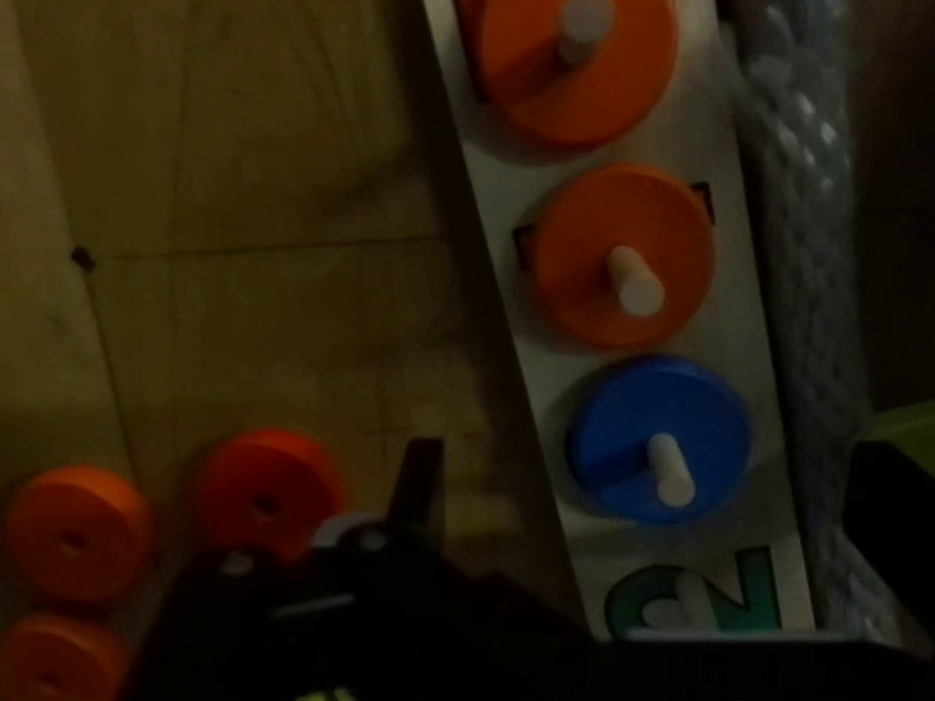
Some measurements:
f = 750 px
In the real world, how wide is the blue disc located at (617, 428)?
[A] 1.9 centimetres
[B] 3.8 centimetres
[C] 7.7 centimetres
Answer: B
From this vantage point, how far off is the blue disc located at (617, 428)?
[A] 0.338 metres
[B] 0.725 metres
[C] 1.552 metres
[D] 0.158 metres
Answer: D
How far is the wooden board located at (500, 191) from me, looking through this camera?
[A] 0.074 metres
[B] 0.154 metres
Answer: B
